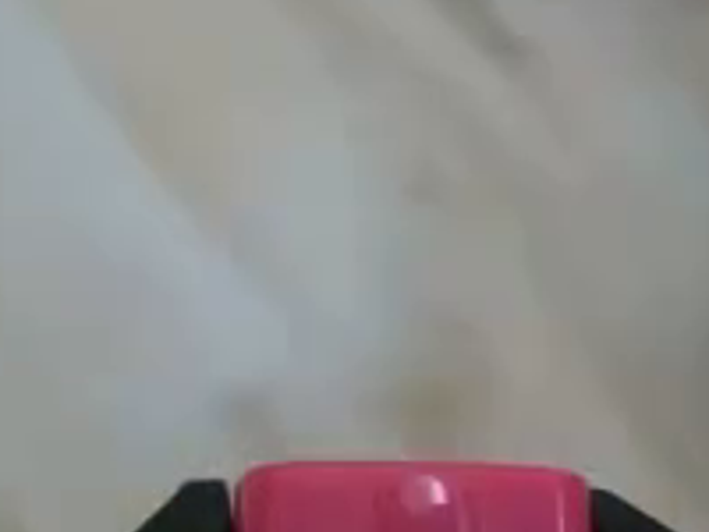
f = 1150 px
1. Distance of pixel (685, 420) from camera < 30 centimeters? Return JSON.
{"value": true}
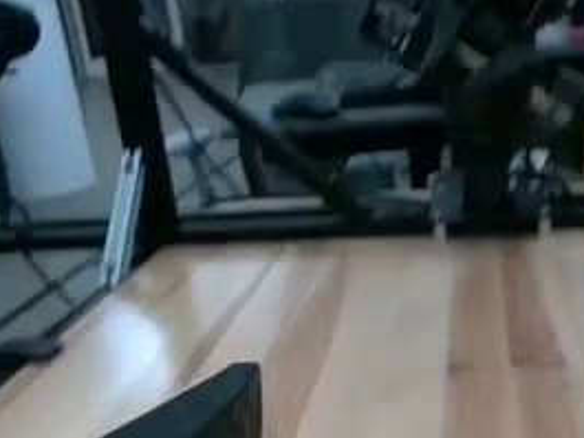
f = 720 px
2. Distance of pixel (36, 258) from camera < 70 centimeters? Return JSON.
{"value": false}
